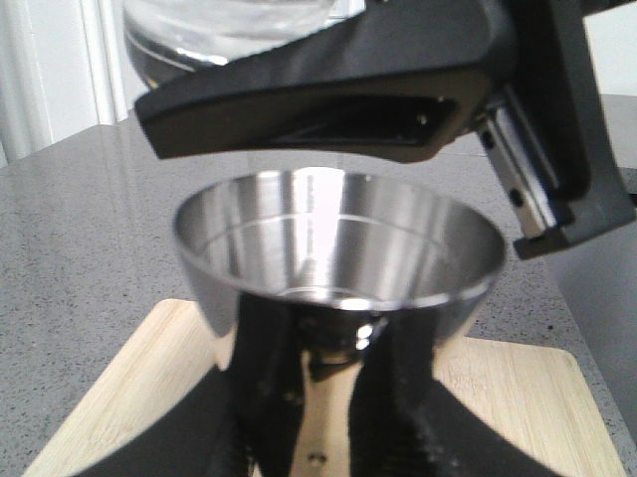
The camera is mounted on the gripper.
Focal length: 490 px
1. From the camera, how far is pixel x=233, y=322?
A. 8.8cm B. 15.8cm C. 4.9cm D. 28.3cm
A
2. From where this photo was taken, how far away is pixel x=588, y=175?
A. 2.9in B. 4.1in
B
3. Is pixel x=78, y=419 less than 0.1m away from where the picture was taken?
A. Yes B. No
B
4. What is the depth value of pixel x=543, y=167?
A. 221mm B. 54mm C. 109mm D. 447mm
C
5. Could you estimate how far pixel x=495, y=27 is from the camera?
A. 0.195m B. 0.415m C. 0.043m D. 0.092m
D
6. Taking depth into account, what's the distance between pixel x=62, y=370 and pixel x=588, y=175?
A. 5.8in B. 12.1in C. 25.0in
B
